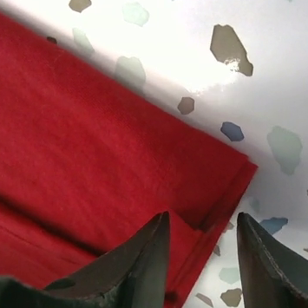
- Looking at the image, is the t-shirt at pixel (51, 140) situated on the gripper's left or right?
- left
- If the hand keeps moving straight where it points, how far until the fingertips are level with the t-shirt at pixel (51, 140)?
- about 35 millimetres
